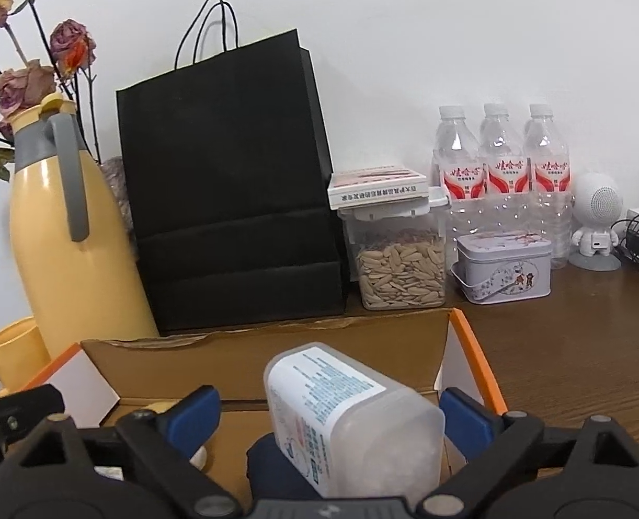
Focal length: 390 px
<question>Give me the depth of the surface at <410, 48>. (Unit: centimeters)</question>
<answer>The surface at <410, 48> sits about 45.8 cm away.</answer>
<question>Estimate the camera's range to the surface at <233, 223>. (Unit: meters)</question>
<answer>Its depth is about 0.443 m.</answer>
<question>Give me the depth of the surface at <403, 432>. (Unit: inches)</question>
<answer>The surface at <403, 432> sits about 3.9 in away.</answer>
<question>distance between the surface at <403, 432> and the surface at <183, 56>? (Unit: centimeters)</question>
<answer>The distance is about 57.2 cm.</answer>
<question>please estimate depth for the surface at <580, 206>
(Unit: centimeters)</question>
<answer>Around 43.9 cm.</answer>
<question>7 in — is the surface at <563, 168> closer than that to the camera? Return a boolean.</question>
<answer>False</answer>
